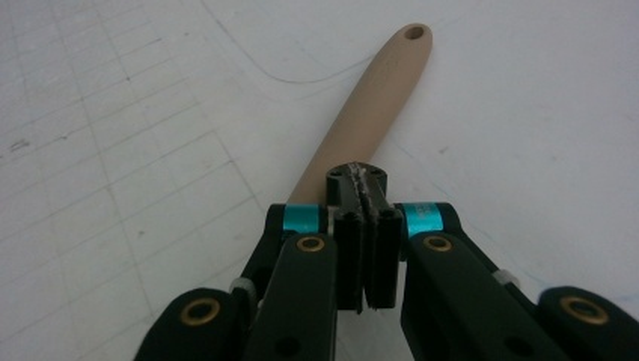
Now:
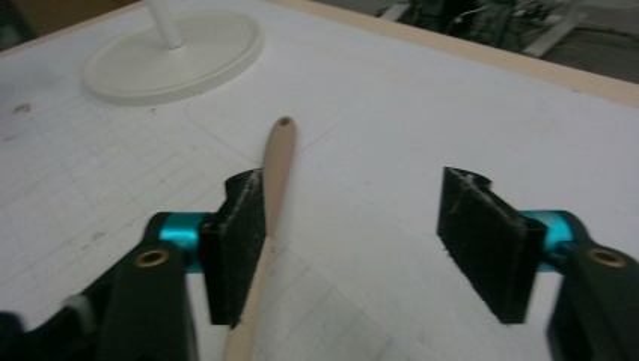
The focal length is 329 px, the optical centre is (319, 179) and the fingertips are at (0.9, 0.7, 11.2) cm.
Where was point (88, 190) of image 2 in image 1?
[28, 73]
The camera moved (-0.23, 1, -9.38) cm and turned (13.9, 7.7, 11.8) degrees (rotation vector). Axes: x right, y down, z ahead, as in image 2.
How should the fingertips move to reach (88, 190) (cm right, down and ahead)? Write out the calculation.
Match in image 1: (28, 73)
Lens distortion: small
Corrected for the turn = (28, 73) rotated by (-13.9, -7.7, -11.8) degrees = (-61, 219)
Parallax in x = -61 − 88 = -149 px
Pixels from centre = -61 − 319 = -380 px
Depth = (focal length × move right − pixels from centre × move ahead) / parallax = (329 × (-0.23) − (-380) × (-9.38)) / (-149) = (-75.67 − 3564.4) / (-149) = -3640.07 / (-149) = 24.4 cm
Right of the camera ≈ -17.3 cm
Down from the camera ≈ 0.8 cm
Offset = (right, down, depth) − fingertips = (-17.3, 0.8, 24.4) − (0.9, 0.7, 11.2) = (-18.2, 0.1, 13.2) cm
Between the fingers? no
